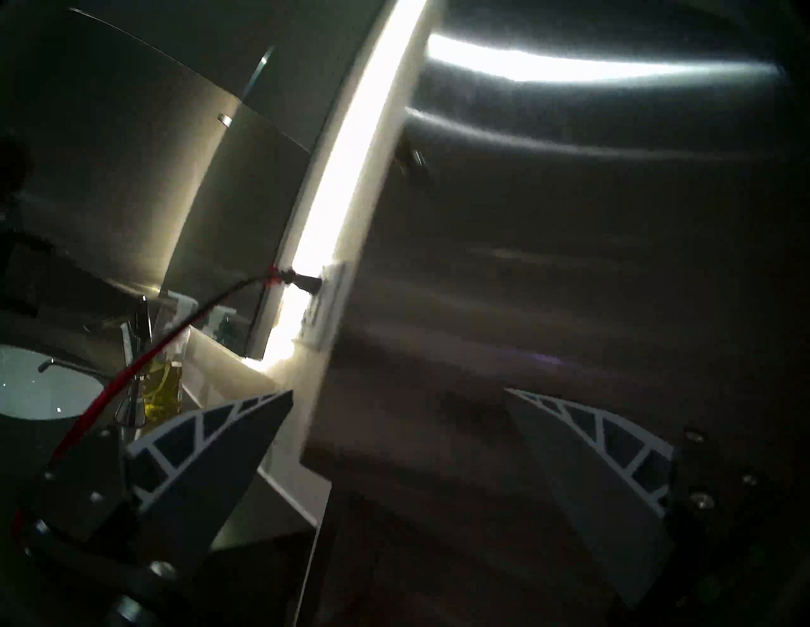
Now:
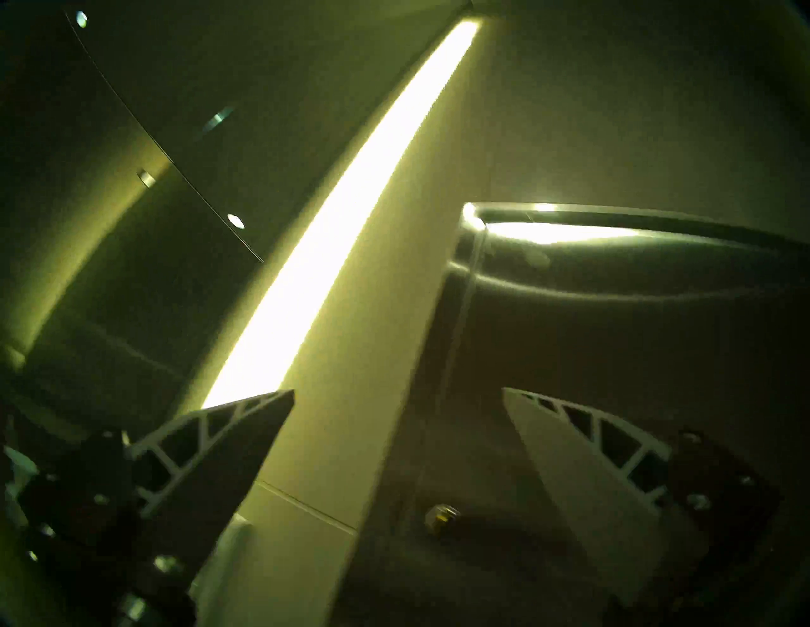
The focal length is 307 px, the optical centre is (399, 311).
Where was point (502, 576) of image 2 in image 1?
[476, 237]
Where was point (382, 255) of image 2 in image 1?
[405, 102]
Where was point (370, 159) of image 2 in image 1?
[389, 41]
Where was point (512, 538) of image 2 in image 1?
[481, 216]
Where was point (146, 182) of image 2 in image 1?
[226, 123]
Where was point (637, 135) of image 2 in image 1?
out of view
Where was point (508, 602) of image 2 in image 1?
[480, 250]
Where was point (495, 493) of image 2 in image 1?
[472, 197]
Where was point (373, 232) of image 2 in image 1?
[399, 90]
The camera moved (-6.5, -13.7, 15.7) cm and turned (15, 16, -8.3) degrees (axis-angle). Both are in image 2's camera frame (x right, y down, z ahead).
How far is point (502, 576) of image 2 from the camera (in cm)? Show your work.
Match in image 1: (476, 237)
Lens distortion: too large to triangulate
Depth: about 15.0 cm
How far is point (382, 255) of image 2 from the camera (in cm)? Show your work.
Match in image 1: (405, 102)
Lens distortion: too large to triangulate
Depth: about 33.5 cm
